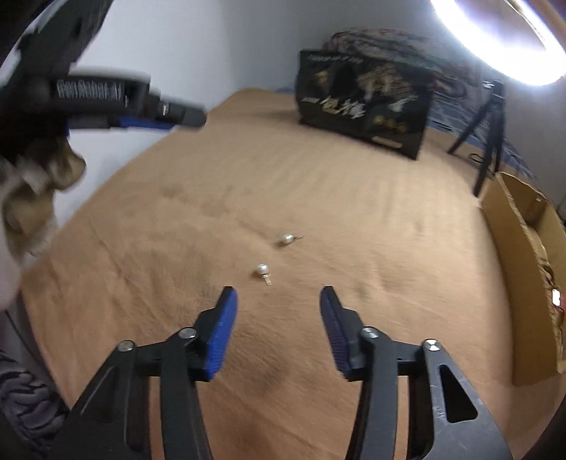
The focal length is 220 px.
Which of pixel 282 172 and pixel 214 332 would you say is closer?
pixel 214 332

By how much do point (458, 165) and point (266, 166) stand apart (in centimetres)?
35.2

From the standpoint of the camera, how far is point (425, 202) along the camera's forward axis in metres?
0.223

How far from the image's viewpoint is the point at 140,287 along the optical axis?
179mm

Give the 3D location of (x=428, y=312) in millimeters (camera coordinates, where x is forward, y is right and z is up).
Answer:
(141, 124, -64)

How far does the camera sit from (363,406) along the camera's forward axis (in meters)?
0.043

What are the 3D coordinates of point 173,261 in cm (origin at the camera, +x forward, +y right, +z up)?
(19.5, -10.3, -2.6)

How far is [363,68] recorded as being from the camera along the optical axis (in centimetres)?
24.9

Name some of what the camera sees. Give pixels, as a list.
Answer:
- cardboard box (509, 226)

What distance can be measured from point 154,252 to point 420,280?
26.2 centimetres

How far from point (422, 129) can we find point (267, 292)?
316mm

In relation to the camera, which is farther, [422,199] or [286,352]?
[422,199]

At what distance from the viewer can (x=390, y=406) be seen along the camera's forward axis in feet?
0.127

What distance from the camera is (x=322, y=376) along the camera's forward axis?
125mm

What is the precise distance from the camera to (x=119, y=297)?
172mm

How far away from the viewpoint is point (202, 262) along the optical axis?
0.633 ft

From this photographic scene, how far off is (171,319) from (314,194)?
0.192 m

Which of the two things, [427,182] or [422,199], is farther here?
[427,182]
